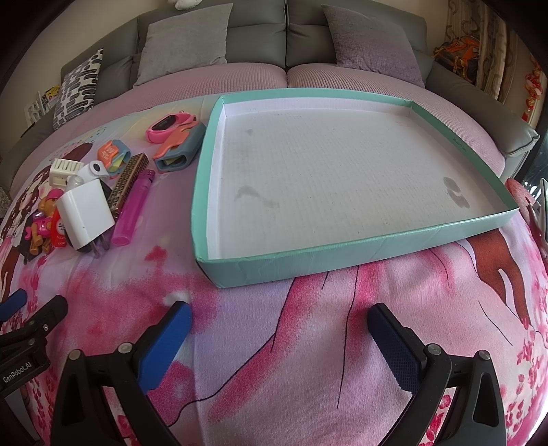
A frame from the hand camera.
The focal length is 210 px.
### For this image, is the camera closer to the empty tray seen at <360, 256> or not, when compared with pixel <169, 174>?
yes

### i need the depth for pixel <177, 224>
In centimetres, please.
13.7 cm

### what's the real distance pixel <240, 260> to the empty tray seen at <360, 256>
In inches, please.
2.3 in

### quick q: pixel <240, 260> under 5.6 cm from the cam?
no

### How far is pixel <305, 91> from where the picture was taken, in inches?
8.6 in

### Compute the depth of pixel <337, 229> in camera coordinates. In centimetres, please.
12.9 cm

